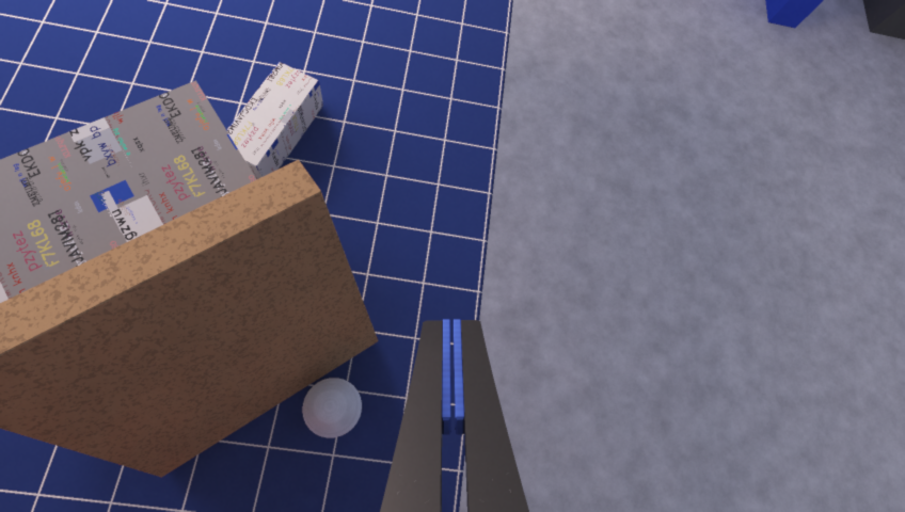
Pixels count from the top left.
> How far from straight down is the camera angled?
approx. 21 deg
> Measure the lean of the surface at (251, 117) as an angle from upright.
approx. 90 deg
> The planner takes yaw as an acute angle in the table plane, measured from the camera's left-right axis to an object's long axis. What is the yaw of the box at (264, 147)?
approx. 65 deg
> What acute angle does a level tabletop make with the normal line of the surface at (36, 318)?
approx. 74 deg
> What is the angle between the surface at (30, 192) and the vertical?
approx. 90 deg
